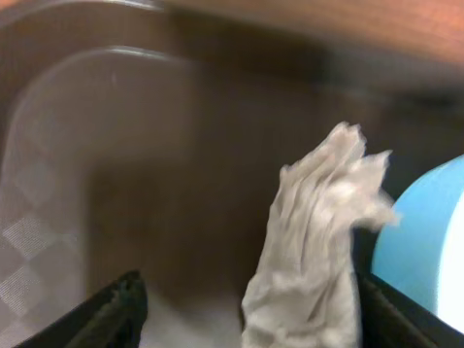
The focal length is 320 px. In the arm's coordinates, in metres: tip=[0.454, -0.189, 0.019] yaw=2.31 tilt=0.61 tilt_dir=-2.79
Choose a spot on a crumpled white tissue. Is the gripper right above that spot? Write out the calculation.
Crumpled white tissue: pixel (314, 242)
Spot straight below the gripper: (240, 287)
Offset right in the picture ~ 0.012 m
Offset up in the picture ~ 0.015 m
Picture right, in the arm's axes = (cos(yaw), sin(yaw)) = (cos(2.31), sin(2.31)) = (-0.674, 0.739)
Picture up, in the arm's axes = (-sin(yaw), cos(yaw)) = (-0.739, -0.674)
Move = offset right * picture right + offset up * picture up = 0.012 * (-0.674, 0.739) + 0.015 * (-0.739, -0.674) = (-0.019, -0.001) m
Goal = tip + move = (0.454, -0.189) + (-0.019, -0.001) = (0.435, -0.190) m
Length of the move = sqrt((-0.019)**2 + (-0.001)**2) = 0.019 m
Lined up (within 0.02 m)? 0.019 < 0.02, so yes
